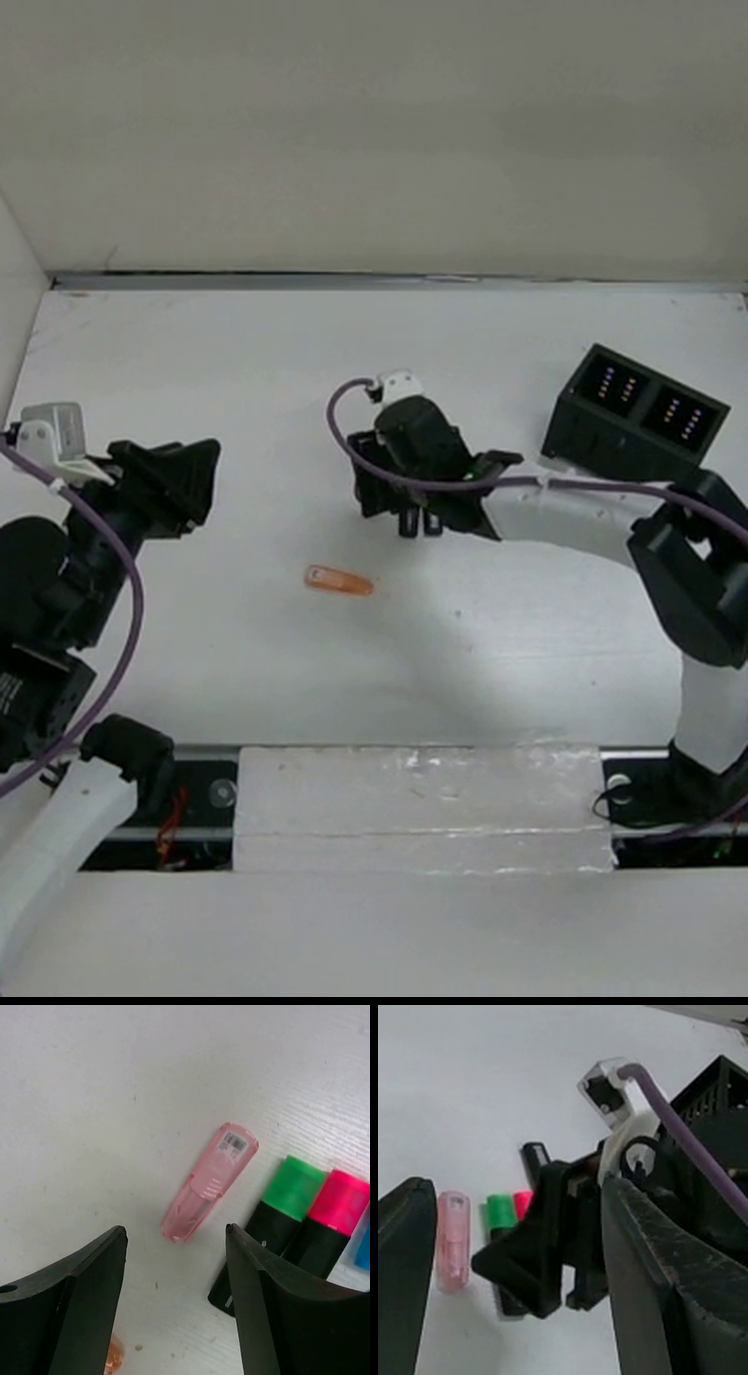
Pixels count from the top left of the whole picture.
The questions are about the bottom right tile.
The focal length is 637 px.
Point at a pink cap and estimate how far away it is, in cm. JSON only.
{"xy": [453, 1239], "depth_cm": 51.5}
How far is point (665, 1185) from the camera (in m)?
0.33
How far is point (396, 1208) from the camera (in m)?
0.12
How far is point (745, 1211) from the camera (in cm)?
29.7
